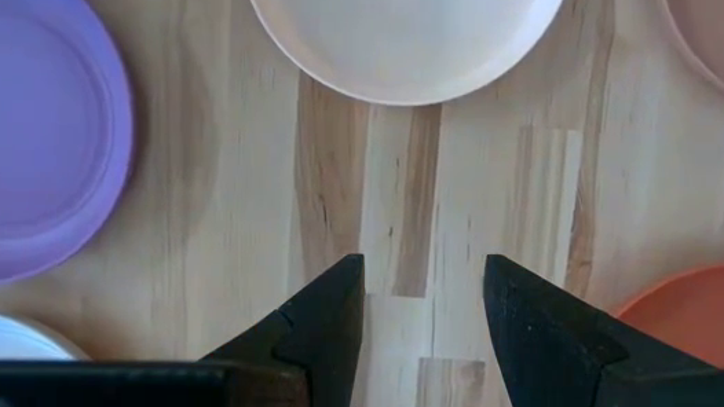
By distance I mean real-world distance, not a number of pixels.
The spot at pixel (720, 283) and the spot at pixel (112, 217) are 0.377 metres apart.
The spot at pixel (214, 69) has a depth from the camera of 0.276 metres.
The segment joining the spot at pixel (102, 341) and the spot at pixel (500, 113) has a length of 0.296 metres.
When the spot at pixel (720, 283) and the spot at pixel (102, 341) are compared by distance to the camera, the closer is the spot at pixel (720, 283).
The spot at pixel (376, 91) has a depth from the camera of 0.267 metres.
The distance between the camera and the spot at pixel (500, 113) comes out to 0.266 metres.
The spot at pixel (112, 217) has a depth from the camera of 0.292 metres.
